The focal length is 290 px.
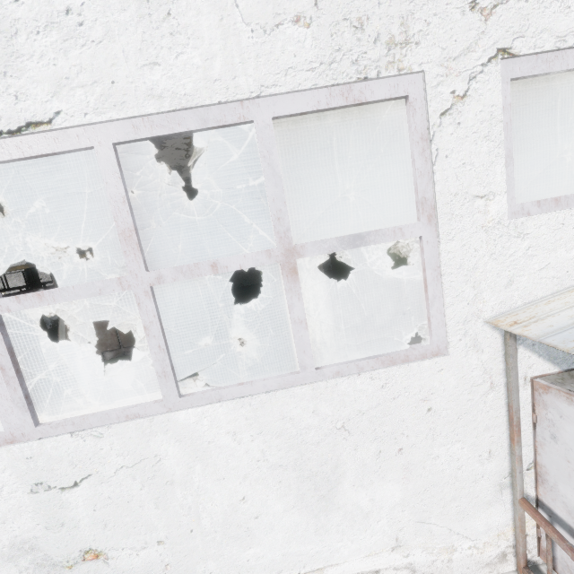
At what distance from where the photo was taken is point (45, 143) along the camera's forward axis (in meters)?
2.25

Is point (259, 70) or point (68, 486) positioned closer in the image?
point (259, 70)

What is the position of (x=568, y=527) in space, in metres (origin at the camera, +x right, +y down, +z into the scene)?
(2.78, 2.38, 2.83)

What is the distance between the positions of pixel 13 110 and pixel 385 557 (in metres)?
5.32

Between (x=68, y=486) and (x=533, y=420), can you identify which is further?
(x=533, y=420)

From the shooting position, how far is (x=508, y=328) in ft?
7.96

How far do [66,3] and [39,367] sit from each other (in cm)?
1607

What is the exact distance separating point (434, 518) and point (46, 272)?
24.7m

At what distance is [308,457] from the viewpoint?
2.81 metres

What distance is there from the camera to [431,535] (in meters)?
3.07

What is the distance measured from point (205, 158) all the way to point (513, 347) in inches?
366

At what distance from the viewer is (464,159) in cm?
248

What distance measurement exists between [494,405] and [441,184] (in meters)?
2.24

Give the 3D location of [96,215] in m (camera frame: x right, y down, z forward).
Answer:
(-10.09, -3.77, 15.19)

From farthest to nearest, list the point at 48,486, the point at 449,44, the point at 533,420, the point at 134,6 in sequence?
the point at 533,420
the point at 48,486
the point at 449,44
the point at 134,6

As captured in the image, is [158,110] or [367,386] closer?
[158,110]

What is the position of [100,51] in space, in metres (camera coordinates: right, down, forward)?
(-1.40, -1.77, 2.15)

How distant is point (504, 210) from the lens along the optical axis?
258 centimetres

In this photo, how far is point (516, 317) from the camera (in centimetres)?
254

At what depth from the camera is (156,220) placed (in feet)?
64.3

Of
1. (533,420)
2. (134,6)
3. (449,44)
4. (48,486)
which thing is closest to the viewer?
(134,6)

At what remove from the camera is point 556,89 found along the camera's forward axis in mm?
5973

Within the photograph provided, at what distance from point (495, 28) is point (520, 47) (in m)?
0.27
